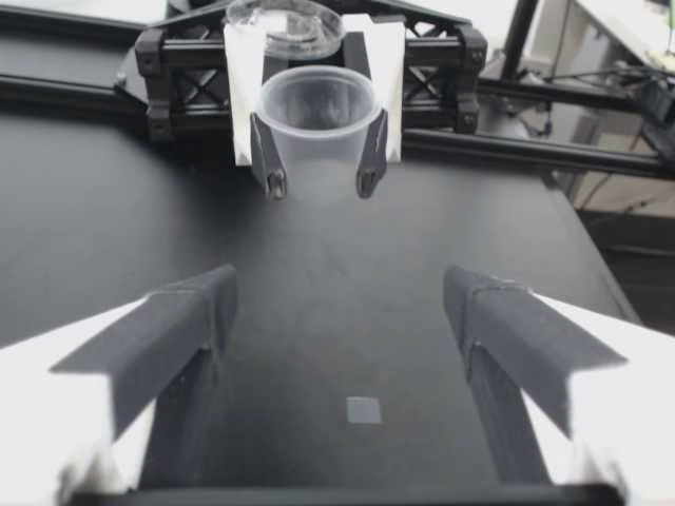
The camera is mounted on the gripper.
What's the range from the camera to the point at 278,288? Answer in inches.
=> about 17.3 inches
Looking at this photo, what's the depth of the point at 309,441? Answer in inches.
=> about 13.8 inches
Based on this photo, what's the distance between the point at 53,30 and the point at 506,222? Answer in inches.
=> about 19.9 inches
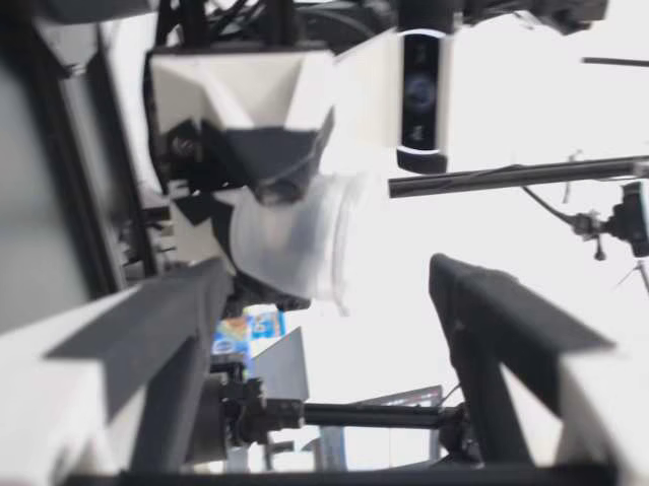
What's the range from the camera to the point at 99,271? Answer in inches.
=> about 22.9 inches
Looking at this photo, what's the depth of the point at 48,58? Answer in inches.
=> about 18.7 inches
Based on this photo, what's the distance between the point at 48,58 and the point at 3,125? Answer in inches.
=> about 3.1 inches
